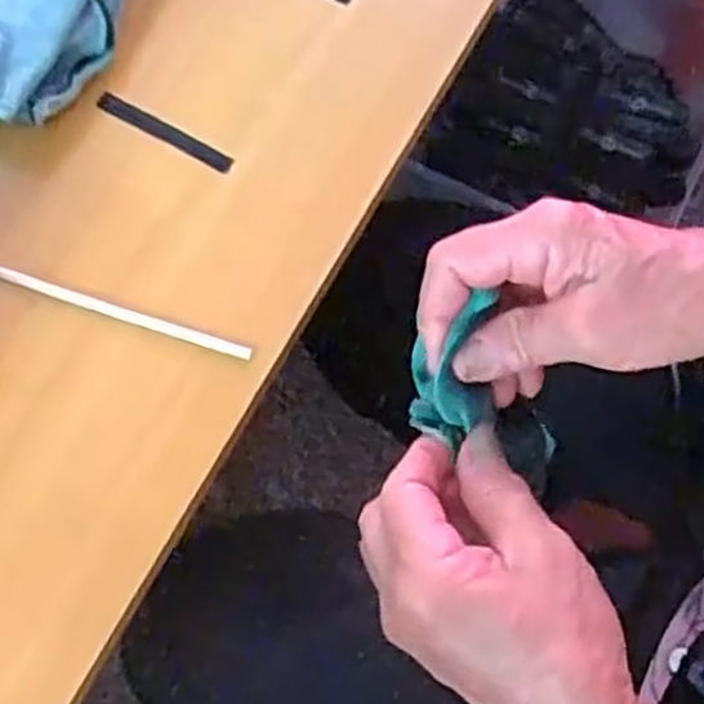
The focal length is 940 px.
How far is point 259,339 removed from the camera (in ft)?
1.37

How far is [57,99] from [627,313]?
285 millimetres

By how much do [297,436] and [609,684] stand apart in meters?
0.33

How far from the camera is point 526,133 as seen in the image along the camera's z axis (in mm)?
850

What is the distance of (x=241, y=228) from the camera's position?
1.436ft

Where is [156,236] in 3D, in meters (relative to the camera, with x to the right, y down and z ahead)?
(-0.090, -0.054, 0.439)

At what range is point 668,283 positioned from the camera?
12.80 inches

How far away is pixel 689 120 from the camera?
0.82m

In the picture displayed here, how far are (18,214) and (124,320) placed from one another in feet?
0.25

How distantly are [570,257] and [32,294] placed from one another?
241 millimetres

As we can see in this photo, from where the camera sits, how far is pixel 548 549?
33.3 cm

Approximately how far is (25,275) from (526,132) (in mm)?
546

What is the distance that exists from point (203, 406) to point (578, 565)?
0.18 metres

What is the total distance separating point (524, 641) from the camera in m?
0.31

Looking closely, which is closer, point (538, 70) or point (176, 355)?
point (176, 355)

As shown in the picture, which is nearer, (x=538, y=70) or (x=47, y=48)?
(x=47, y=48)

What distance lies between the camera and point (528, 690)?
309mm

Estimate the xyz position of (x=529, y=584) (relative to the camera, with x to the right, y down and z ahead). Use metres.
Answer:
(0.061, 0.080, 0.320)

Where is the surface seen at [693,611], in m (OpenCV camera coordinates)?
(0.158, 0.120, 0.428)

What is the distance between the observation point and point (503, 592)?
31.7 centimetres
